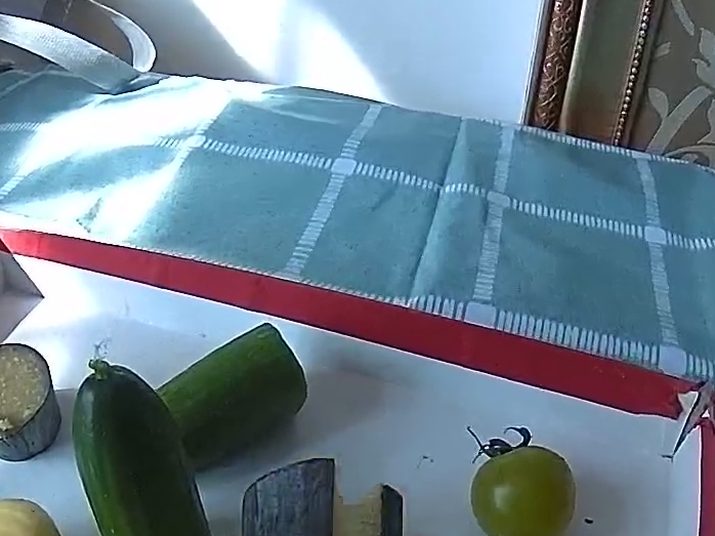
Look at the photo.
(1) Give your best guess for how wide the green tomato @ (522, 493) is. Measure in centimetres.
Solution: roughly 3.5 cm
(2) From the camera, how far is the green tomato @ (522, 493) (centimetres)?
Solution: roughly 23.4 cm
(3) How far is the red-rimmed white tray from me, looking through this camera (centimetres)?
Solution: roughly 29.6 cm
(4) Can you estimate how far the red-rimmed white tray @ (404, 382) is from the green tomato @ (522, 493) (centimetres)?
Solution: roughly 7.7 cm
